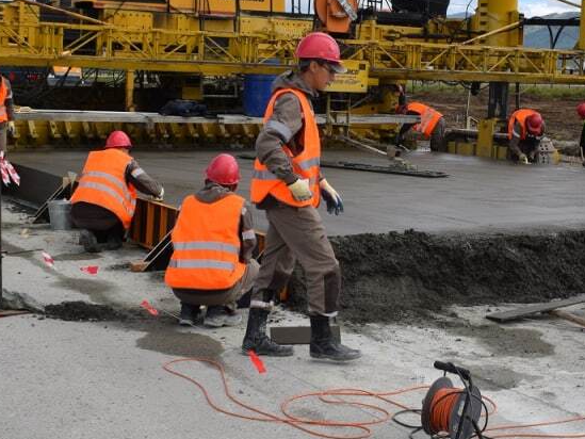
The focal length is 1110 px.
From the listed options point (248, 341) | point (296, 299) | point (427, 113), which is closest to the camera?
point (248, 341)

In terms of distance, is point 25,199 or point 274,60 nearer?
point 25,199

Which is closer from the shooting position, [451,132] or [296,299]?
[296,299]

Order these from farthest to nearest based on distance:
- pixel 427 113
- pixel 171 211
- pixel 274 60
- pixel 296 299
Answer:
pixel 427 113 → pixel 274 60 → pixel 171 211 → pixel 296 299

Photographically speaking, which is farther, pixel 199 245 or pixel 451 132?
pixel 451 132

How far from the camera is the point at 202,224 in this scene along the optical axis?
25.3ft

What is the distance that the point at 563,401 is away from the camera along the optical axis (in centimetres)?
613

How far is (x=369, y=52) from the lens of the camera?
18.5 metres

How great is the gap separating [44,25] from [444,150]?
8.33 metres

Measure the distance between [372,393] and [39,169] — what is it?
862 centimetres

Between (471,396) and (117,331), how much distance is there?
10.6 ft

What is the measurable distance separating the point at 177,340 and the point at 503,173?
9.00m

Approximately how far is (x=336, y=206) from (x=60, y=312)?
7.28 ft

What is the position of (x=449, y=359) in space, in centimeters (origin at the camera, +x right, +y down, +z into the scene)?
(99, 89, 704)

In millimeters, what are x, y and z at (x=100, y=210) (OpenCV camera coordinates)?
(-1841, -92, 10822)

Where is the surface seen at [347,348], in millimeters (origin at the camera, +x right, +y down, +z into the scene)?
(347, 804, 6940)

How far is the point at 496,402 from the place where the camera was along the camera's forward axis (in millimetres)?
6074

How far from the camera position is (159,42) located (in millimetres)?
17097

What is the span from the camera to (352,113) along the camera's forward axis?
66.7ft

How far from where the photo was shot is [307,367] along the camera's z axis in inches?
267

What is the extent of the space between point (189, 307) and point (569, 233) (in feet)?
11.3

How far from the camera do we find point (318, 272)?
6.81 metres

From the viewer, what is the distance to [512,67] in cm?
1967
